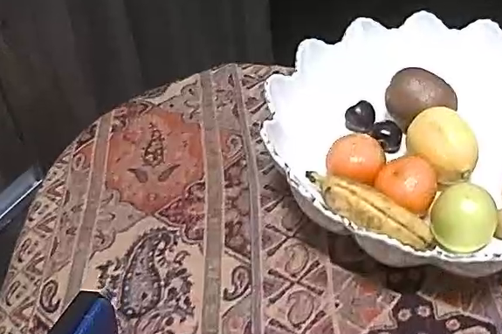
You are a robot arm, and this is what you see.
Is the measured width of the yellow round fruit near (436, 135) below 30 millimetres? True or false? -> false
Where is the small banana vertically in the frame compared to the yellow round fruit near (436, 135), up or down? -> down
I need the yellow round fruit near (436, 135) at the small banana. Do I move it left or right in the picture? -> left
